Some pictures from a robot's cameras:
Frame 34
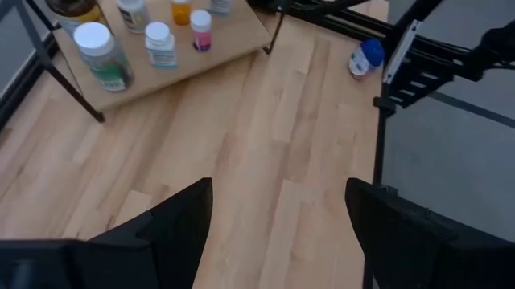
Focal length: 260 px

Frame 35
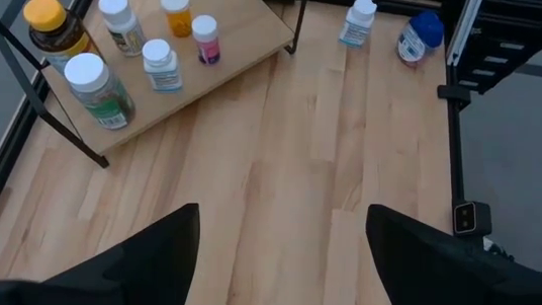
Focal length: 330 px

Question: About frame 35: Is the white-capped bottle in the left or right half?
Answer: Left

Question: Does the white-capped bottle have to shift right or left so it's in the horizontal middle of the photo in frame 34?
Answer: Right

